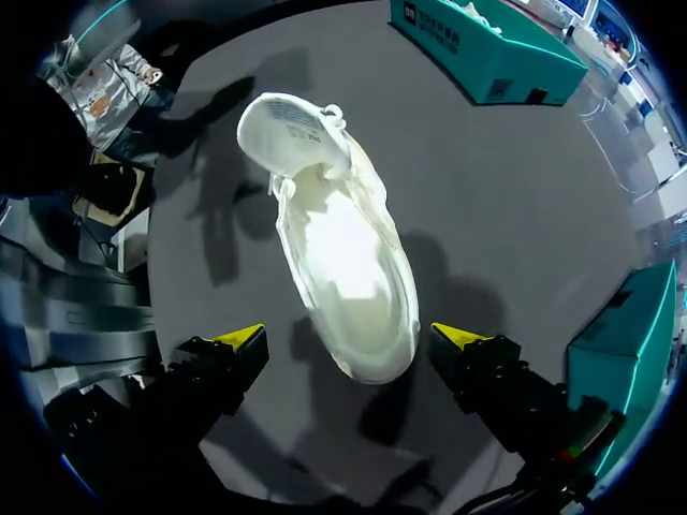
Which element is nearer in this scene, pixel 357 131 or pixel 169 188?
pixel 357 131

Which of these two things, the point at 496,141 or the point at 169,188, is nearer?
the point at 496,141

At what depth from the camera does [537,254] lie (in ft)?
0.720

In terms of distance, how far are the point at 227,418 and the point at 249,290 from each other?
0.204 m

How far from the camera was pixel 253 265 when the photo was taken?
260 mm

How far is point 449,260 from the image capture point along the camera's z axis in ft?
0.771

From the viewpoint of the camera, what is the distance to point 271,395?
22.5 centimetres

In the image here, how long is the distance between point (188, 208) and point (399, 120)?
13.61 inches

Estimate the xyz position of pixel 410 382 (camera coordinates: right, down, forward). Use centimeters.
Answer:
(6.8, 14.9, 21.2)

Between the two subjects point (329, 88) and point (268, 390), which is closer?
point (268, 390)

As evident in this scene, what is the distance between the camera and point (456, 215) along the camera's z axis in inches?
9.62

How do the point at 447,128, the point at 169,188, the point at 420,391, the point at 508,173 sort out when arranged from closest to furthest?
1. the point at 420,391
2. the point at 508,173
3. the point at 447,128
4. the point at 169,188

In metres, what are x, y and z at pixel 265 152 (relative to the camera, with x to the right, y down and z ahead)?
(-0.046, -0.053, 0.114)

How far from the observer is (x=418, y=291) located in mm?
233

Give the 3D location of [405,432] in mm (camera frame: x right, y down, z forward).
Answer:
(67, 222, 198)

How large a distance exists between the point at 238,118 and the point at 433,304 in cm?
41.4

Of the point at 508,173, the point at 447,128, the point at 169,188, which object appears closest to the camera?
the point at 508,173

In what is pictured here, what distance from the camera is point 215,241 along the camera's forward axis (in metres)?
0.273

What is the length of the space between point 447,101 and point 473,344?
1.164 ft

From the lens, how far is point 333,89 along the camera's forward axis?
30.9cm

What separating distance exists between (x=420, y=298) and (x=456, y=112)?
27.9cm

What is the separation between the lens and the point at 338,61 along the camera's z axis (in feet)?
1.078

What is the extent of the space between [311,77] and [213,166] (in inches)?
9.16
